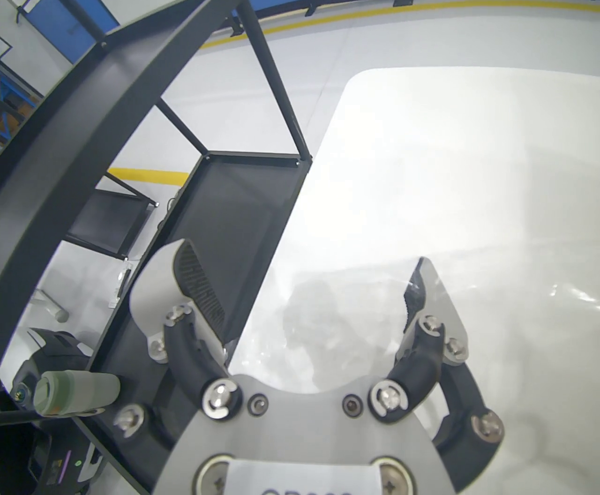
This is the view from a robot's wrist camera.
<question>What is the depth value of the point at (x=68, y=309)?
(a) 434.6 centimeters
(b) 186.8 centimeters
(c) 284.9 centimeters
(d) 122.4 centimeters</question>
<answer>(d) 122.4 centimeters</answer>
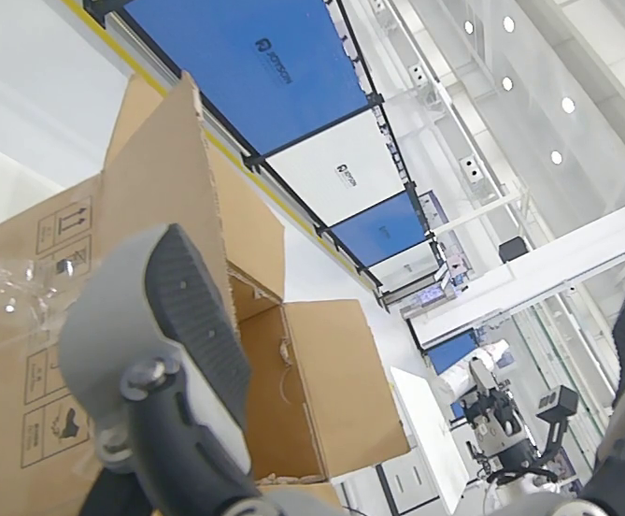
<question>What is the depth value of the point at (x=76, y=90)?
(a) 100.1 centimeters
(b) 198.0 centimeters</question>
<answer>(b) 198.0 centimeters</answer>
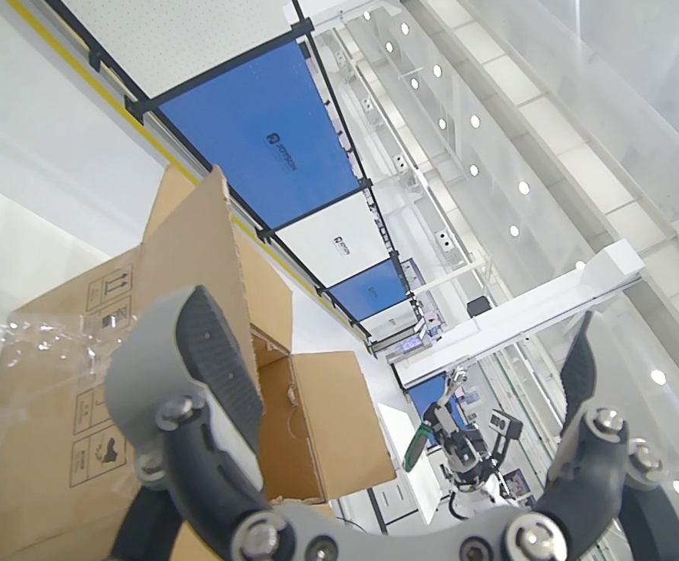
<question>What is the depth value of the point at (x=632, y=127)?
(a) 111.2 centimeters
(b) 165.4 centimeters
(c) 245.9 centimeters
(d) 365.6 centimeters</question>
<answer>(d) 365.6 centimeters</answer>
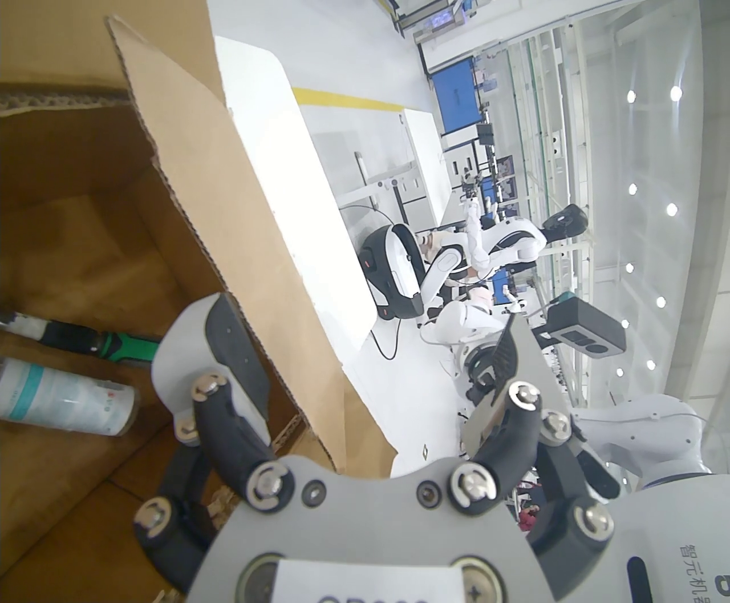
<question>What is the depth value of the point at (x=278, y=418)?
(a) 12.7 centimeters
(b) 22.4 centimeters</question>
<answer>(b) 22.4 centimeters</answer>
